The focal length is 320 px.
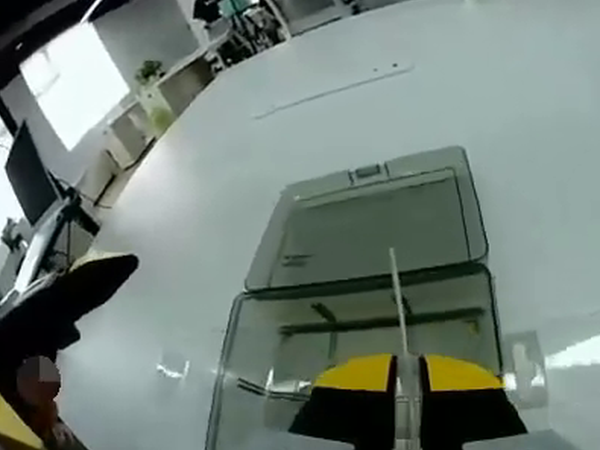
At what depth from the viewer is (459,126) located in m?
0.28

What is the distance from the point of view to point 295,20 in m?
1.90

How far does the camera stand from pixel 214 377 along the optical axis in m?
0.24

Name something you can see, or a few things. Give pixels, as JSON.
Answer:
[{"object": "thin clear plastic divider sheet", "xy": [397, 297]}]

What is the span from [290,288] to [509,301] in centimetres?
13.9

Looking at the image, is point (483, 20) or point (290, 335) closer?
point (290, 335)

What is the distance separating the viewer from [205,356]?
0.26 meters

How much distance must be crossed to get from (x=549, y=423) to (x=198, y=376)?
0.865 feet

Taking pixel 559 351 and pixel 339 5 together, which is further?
pixel 339 5

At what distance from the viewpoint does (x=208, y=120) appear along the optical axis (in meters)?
0.73

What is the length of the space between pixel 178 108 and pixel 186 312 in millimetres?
3892

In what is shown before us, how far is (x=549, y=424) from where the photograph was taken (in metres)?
0.10

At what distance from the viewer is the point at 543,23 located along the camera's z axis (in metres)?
0.36

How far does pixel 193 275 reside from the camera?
347 millimetres

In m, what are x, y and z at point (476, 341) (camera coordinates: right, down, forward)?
(0.098, 0.070, 0.156)

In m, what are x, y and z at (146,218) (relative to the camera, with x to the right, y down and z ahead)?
(-0.286, -0.009, 0.539)

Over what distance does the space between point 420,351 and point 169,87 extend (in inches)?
162.55

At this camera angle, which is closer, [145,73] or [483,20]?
[483,20]
